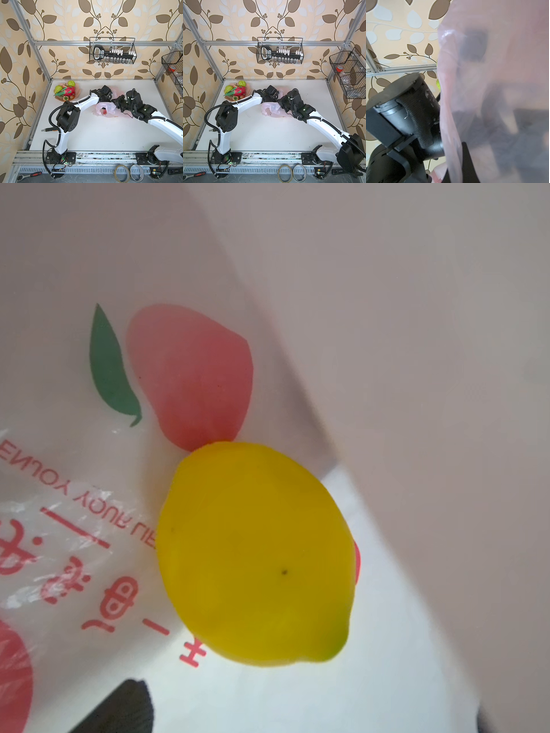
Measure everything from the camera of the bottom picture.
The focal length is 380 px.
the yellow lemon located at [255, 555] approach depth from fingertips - 4.3 cm
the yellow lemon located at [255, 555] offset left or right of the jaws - 1.9 cm left
